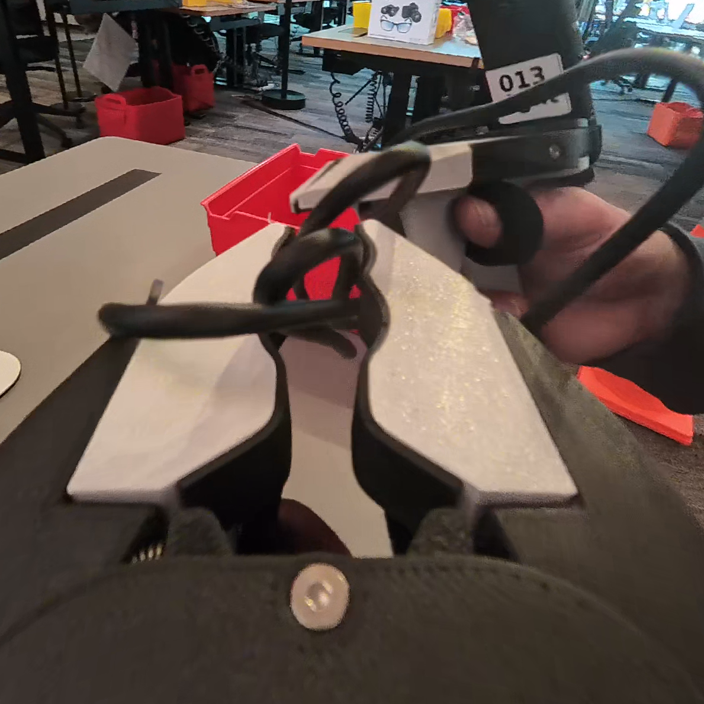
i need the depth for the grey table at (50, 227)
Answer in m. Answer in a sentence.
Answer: It's 0.54 m away.
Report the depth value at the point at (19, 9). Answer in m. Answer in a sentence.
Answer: Its depth is about 2.21 m.
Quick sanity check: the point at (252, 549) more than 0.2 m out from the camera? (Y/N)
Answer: Y
